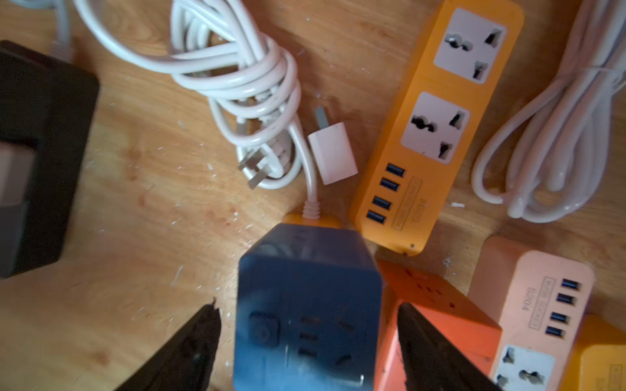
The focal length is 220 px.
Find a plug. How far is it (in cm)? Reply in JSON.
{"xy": [329, 141], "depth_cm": 14.9}
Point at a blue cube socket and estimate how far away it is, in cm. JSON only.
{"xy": [309, 277], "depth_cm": 8.8}
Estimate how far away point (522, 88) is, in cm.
16.1
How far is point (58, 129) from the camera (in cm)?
16.3
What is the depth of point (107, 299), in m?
0.193
